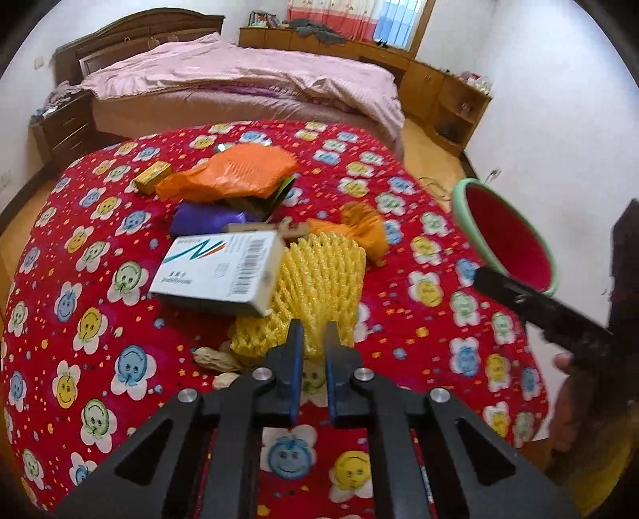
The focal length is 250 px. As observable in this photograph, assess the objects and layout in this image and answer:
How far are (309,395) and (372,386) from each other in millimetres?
82

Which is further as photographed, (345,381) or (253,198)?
(253,198)

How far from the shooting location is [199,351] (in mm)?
133

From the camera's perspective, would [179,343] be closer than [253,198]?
Yes

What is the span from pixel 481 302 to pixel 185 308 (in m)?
0.271

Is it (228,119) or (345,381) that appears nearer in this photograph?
(345,381)

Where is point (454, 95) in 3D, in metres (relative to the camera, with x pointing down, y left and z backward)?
(-1.797, -1.469, -1.851)

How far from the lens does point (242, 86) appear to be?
30.75 inches

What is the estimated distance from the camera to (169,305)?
0.509 ft

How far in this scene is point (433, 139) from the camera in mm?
2169

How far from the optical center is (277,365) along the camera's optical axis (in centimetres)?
8.6

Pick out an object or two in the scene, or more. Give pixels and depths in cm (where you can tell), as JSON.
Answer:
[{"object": "white barcode box", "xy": [219, 275], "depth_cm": 13.4}, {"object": "pale cardboard strip", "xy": [263, 227]}, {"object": "orange wrapper", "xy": [359, 231], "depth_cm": 21.0}, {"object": "yellow foam fruit net", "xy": [319, 288]}, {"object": "red flowered cloth", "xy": [100, 319]}, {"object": "pink cover", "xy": [239, 76], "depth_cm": 76.9}]

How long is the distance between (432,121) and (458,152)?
0.515m

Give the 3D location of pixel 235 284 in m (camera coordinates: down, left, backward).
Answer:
(0.011, 0.044, -0.129)

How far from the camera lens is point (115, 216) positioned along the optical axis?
19.0cm

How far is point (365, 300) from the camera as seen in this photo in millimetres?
191

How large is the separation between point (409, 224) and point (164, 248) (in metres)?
0.249

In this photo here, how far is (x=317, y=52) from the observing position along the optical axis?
7.227ft
